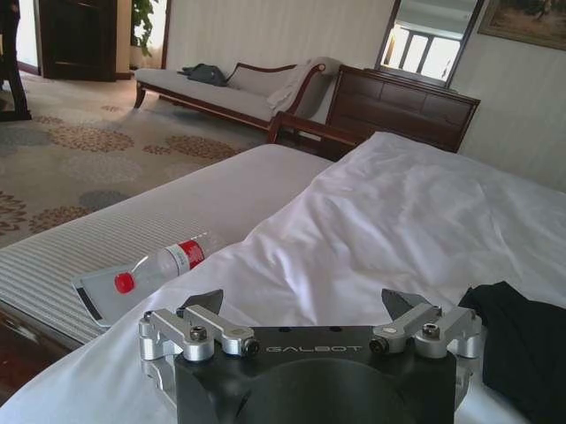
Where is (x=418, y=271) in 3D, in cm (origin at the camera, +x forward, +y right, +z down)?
(52.8, 20.3, 8.3)

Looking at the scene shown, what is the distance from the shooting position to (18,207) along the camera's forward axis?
1.49 metres

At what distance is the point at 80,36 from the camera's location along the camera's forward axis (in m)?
3.71

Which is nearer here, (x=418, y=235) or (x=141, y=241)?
(x=418, y=235)

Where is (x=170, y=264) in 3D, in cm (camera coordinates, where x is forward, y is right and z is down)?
(59.3, -19.4, 8.1)

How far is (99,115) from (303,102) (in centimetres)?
172.6

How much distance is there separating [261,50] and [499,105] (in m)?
2.29

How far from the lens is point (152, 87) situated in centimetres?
329.9

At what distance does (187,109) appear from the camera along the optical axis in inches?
151.11

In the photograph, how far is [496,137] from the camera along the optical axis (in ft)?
10.24

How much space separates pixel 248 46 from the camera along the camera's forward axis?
11.714 feet

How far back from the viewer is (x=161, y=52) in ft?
13.01

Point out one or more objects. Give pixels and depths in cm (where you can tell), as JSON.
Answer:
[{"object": "T-shirt", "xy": [523, 345], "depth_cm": 37.9}, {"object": "water bottle", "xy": [169, 262]}]

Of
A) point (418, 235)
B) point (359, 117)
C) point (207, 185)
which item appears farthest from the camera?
point (359, 117)

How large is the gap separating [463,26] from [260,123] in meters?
1.90

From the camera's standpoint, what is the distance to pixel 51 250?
63.2 cm

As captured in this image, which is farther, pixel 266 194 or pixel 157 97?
pixel 157 97

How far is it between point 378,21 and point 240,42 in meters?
1.39
